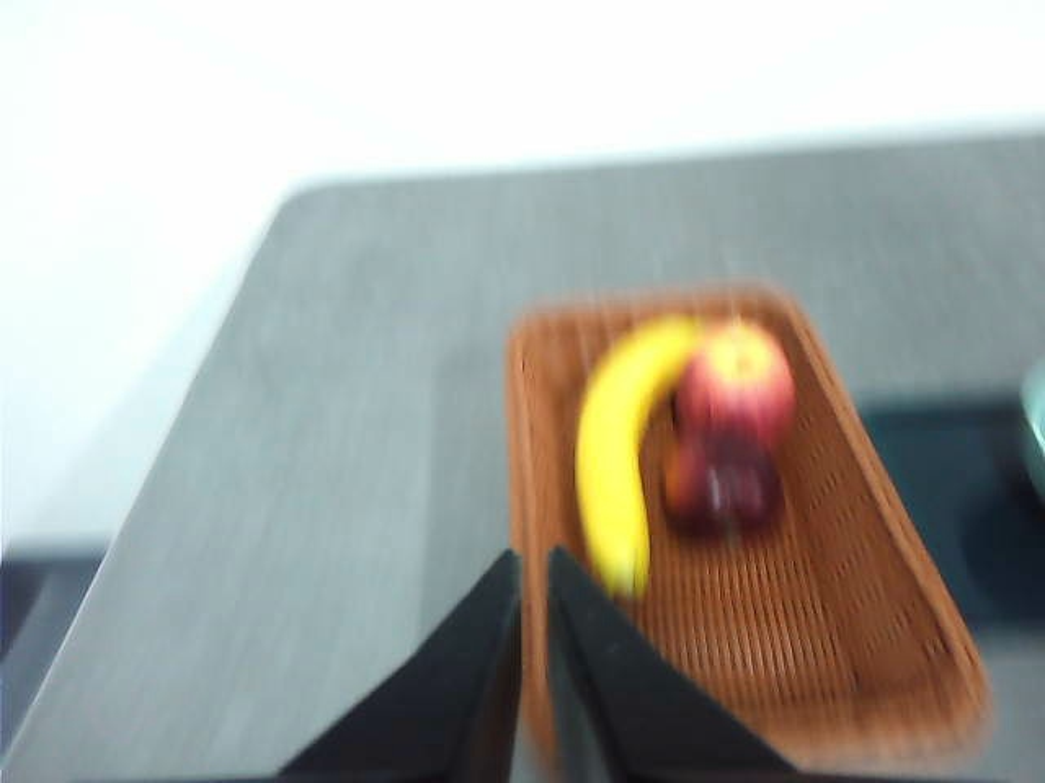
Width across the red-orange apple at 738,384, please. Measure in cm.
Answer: about 6.2 centimeters
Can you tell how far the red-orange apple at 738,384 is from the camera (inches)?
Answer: about 16.5 inches
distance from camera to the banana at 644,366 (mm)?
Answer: about 463 millimeters
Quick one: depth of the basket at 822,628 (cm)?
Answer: about 37.9 centimeters
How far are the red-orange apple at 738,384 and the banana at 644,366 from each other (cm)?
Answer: about 6.6 centimeters
